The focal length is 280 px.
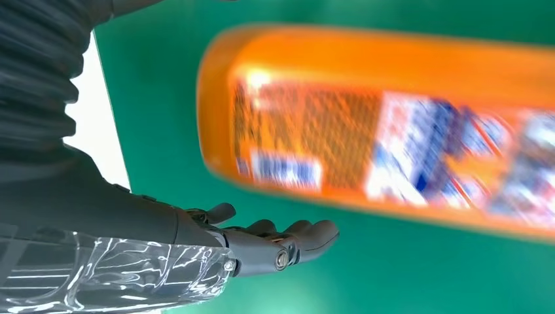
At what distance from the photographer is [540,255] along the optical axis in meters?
0.189

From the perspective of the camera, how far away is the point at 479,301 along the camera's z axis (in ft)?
0.702

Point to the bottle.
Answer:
[392, 130]
